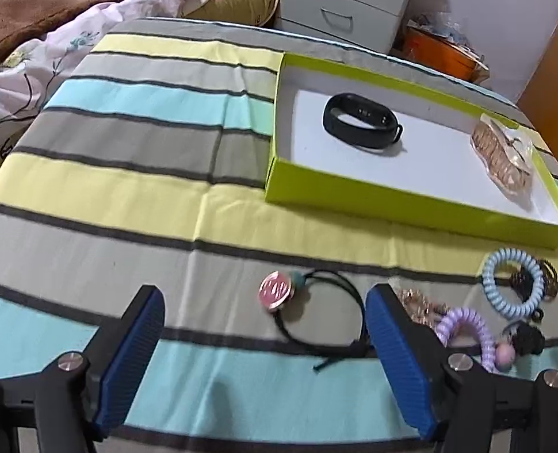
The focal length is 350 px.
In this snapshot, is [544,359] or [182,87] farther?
[182,87]

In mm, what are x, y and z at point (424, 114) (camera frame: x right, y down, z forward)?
(148, -110, 322)

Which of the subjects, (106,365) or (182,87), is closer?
(106,365)

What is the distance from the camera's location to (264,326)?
0.565 ft

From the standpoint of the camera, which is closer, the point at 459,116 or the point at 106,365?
the point at 106,365

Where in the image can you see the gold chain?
(421, 308)

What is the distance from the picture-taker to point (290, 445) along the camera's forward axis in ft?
0.453

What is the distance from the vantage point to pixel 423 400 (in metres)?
0.072

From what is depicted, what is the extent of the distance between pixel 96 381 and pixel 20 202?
0.169 metres

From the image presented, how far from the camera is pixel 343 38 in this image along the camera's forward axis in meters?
0.972

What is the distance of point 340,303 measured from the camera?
0.189 meters

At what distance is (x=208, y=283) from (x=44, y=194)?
12.0 centimetres

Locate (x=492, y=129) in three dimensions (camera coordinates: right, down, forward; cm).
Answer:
(20.6, -8.9, 28.6)

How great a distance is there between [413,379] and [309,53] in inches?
14.30

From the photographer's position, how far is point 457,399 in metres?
0.067

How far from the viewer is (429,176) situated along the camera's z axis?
0.269m

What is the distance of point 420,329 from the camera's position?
0.303 ft

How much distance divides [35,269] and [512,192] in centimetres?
37.0
